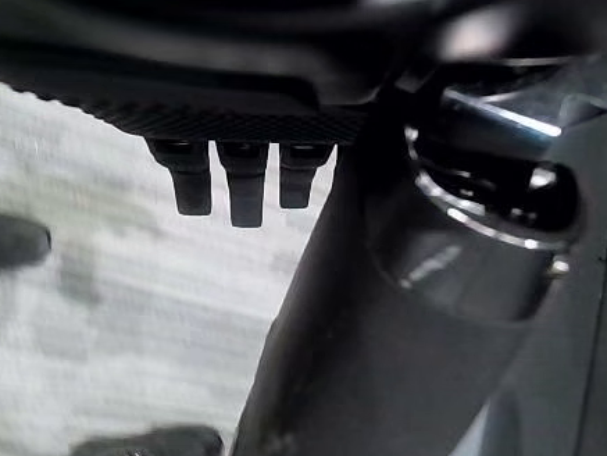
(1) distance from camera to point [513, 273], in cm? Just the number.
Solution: 7.3
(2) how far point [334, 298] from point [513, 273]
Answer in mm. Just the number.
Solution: 35
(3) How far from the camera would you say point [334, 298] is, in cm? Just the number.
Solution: 9.2
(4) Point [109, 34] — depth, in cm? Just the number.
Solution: 5.7
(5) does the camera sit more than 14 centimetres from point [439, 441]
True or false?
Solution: false
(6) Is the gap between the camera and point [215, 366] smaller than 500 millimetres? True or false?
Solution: false
